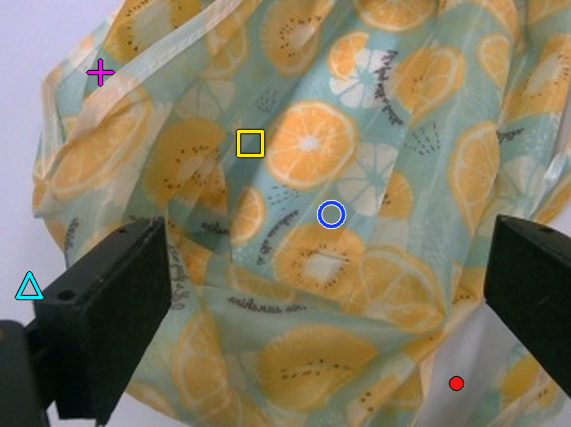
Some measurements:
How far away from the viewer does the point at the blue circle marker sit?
0.202 meters
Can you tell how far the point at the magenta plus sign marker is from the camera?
0.148 meters
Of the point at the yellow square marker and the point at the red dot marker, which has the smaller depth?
the point at the red dot marker
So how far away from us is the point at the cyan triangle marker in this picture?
0.213 meters
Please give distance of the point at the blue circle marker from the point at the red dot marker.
0.098 meters
